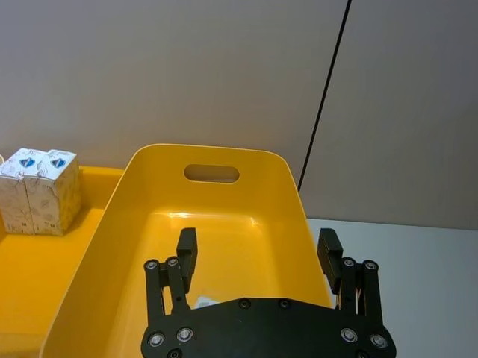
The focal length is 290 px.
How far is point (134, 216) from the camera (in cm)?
38.0
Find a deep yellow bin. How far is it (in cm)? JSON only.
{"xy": [256, 250], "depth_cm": 42.0}
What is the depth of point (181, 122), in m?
0.390
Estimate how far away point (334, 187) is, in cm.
45.3
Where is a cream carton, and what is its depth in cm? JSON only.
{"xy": [54, 193], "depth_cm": 35.0}
